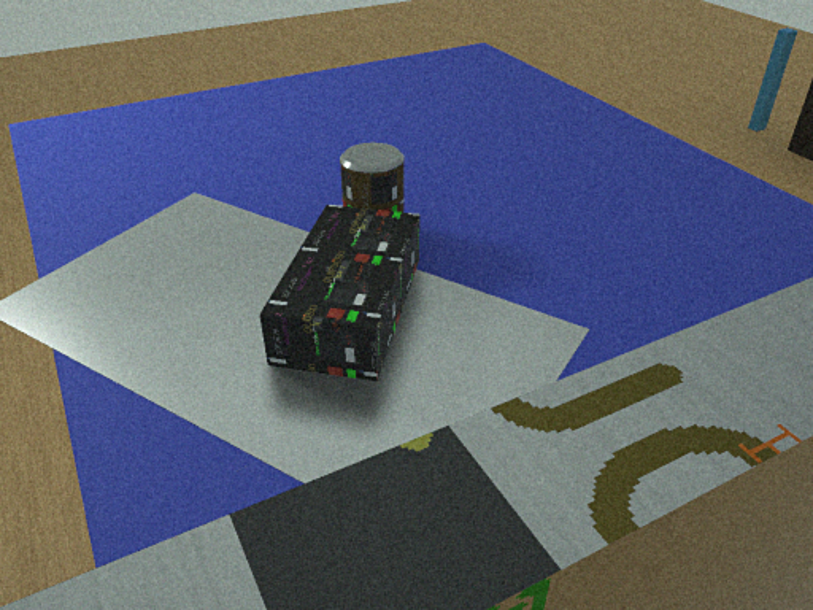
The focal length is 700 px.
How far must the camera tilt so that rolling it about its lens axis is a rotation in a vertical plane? about 37 deg
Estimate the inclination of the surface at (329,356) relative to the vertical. about 0 deg
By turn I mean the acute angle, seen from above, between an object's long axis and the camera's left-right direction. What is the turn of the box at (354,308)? about 78 deg
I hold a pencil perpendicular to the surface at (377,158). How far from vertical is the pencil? about 0 deg
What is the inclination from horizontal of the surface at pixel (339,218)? about 0 deg
